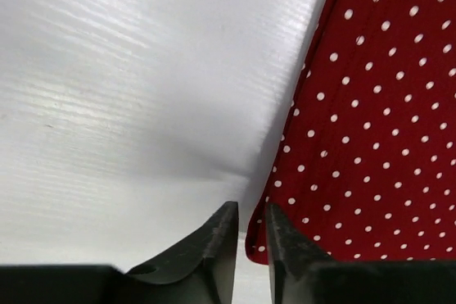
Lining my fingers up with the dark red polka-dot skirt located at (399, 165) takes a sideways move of 7.8cm right.
